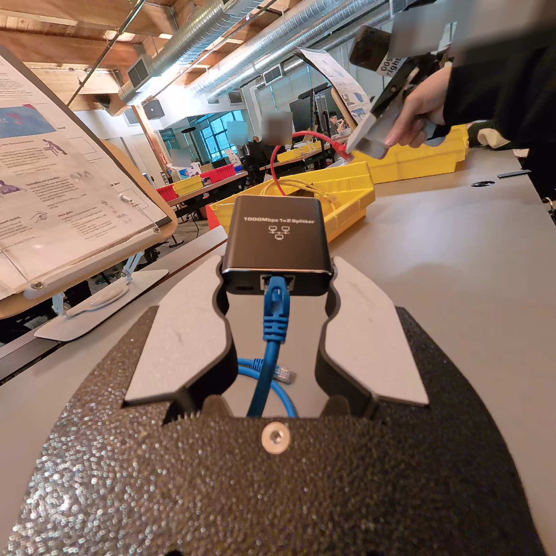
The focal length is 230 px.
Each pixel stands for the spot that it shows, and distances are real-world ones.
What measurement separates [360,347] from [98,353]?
383 millimetres

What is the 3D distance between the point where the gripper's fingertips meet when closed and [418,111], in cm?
35.2

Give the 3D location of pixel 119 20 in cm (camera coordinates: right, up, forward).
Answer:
(-238.9, 388.1, 351.4)

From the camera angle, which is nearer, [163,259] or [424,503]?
[424,503]

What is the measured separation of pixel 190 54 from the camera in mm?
3912

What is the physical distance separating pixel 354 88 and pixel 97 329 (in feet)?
4.617

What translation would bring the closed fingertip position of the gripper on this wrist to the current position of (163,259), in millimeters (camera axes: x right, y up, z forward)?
(-316, 41, 500)

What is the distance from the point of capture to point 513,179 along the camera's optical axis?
1.440 ft

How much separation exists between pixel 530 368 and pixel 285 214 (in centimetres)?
19.5

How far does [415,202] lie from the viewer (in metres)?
0.483

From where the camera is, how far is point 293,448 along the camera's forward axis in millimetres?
48

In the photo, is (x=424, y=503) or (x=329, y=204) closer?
(x=424, y=503)

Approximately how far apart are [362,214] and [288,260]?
0.436m

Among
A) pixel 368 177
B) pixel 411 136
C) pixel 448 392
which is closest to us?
pixel 448 392

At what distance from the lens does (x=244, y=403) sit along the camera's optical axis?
0.196m

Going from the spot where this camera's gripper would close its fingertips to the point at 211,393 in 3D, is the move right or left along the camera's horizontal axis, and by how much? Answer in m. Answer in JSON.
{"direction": "left", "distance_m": 0.019}

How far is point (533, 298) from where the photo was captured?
0.670 ft

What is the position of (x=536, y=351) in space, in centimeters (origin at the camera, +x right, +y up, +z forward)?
(18.4, -5.2, 16.6)

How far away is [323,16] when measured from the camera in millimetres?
4585

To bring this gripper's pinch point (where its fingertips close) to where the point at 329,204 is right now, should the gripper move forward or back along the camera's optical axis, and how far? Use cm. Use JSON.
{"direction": "forward", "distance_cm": 40.7}

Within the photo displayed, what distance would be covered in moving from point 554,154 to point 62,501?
100.9 cm

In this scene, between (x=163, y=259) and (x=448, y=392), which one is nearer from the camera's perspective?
(x=448, y=392)

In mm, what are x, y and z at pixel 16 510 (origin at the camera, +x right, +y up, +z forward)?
(-193, -173, 173)

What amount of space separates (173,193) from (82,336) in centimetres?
172.6

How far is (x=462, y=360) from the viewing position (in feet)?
0.576

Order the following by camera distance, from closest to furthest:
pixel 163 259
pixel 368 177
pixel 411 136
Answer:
pixel 411 136, pixel 368 177, pixel 163 259

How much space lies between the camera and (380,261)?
325 millimetres
